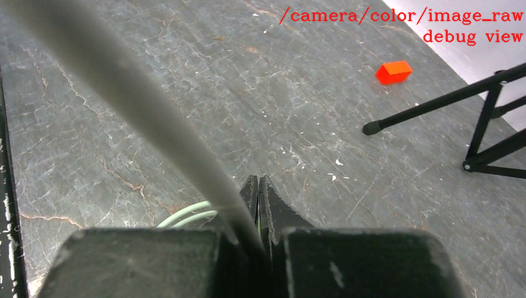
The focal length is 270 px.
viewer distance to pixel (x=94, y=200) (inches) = 11.0
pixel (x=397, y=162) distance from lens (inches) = 14.9
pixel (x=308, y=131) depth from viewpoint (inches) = 14.8
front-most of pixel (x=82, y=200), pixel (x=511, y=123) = pixel (x=82, y=200)
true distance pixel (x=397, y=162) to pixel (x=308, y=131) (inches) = 5.3
